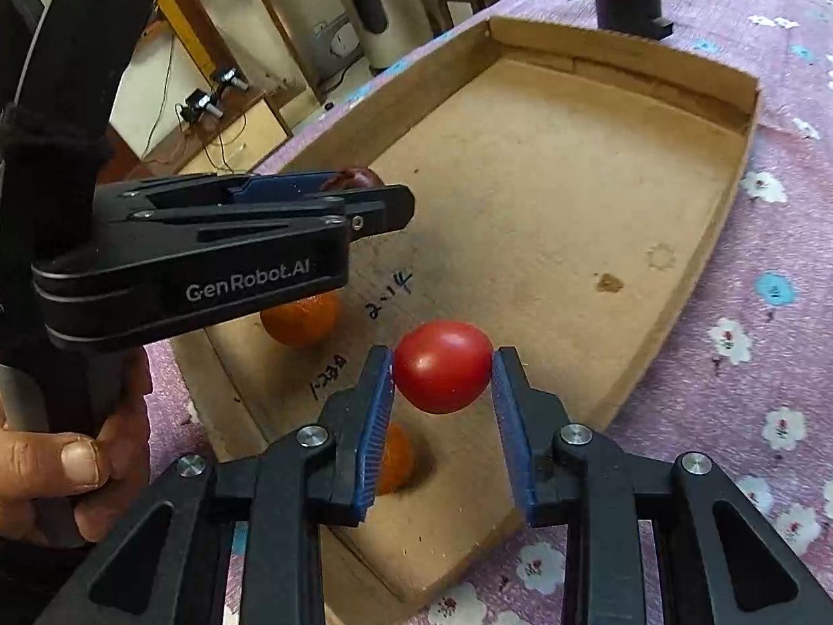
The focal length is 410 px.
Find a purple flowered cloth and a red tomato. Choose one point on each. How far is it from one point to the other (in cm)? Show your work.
Purple flowered cloth: pixel (753, 396), depth: about 11.7 cm
Red tomato: pixel (442, 363), depth: about 12.1 cm
Difference across the image: about 12.3 cm
Depth difference = 12.1 - 11.7 = 0.4 cm
Total distance = sqrt(difference across the image^2 + depth difference^2) = sqrt(12.3^2 + 0.4^2) = 12.3 cm
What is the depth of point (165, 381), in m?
0.20
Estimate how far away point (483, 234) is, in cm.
19.8
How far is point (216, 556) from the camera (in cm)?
5.3
